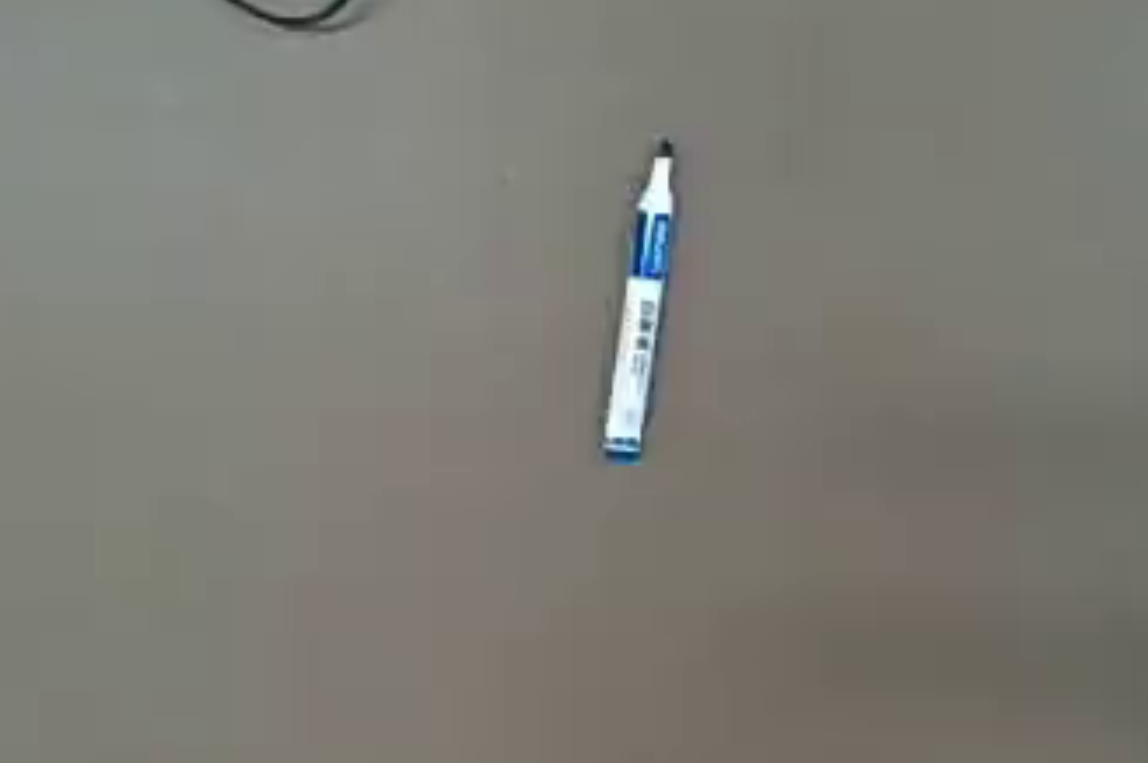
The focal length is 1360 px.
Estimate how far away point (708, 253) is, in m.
0.591
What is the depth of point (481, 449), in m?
0.611
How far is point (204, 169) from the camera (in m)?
0.590
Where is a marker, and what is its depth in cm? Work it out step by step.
Position in the image: (642, 348)
Edges: (621, 463), (665, 144)
Size in pixels = sqrt((665 - 621)**2 + (463 - 144)**2) = 322 px
True size ~ 13.8 cm
Depth = focal length * true size / size in pixels = 1360 * 13.8 / 322 = 58.3 cm
